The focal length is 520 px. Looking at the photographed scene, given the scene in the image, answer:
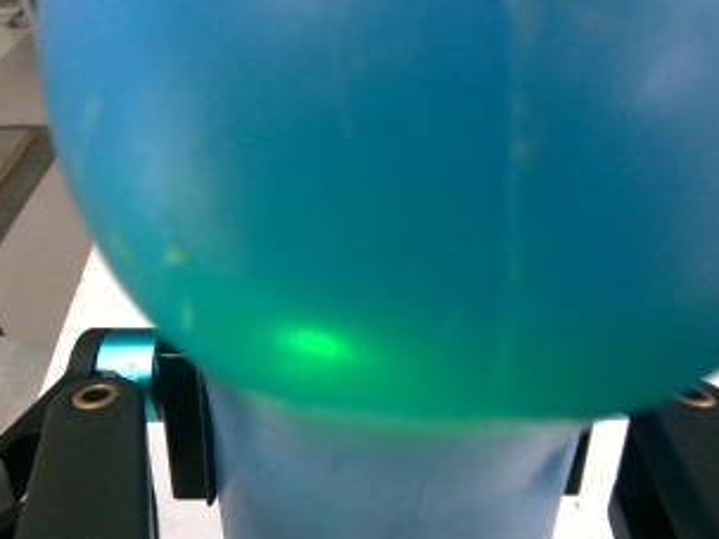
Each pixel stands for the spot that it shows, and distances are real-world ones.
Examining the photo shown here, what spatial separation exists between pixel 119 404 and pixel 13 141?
6.698 ft

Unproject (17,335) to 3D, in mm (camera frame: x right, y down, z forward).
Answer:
(-779, 152, 1094)

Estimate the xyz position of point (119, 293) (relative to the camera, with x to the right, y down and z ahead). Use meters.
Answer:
(-0.143, 0.014, 0.294)

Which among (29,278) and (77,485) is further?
(29,278)

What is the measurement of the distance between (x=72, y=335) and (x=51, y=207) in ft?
4.593

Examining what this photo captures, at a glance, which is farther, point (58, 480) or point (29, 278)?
point (29, 278)

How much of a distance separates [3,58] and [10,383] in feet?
8.464

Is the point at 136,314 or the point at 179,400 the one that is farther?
the point at 136,314

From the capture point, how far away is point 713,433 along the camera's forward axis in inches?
2.80

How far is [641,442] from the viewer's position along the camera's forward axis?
74 mm

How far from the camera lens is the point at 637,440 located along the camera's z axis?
7.5cm

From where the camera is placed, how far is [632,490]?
7.7cm

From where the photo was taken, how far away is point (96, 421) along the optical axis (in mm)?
62

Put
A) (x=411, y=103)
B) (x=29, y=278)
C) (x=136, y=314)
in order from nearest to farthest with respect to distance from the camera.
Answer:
(x=411, y=103) → (x=136, y=314) → (x=29, y=278)

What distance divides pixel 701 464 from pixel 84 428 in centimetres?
7.5

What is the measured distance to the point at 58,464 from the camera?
55 mm

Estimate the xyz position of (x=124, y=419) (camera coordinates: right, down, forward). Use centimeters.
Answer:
(-3.0, 1.9, 6.3)

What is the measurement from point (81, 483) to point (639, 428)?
0.238 feet

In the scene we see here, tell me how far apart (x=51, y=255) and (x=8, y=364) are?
42.35 inches

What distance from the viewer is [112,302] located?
287 mm

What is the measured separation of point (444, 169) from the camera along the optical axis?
0.045 m

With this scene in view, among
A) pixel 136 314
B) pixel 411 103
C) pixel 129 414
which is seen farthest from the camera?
pixel 136 314

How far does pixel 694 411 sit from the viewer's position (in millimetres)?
75
